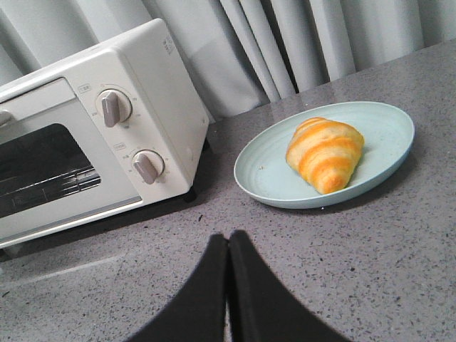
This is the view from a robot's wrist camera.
Left or right: where is the bread at (325, 147) relative to the jaws?
A. right
B. left
A
How far ahead of your fingertips is the pale blue-green oval plate at (263, 174), counting only the way the gripper faces?
A. 29.9 centimeters
B. 55.0 centimeters
A
How far left/right must the TCP travel to sit in line with the pale blue-green oval plate at (263, 174)?
A. 4.5 centimeters to the left
B. 4.5 centimeters to the right
B
How far does the camera sit from the bread at (325, 147)?
A. 35.3 centimeters
B. 62.4 centimeters
A
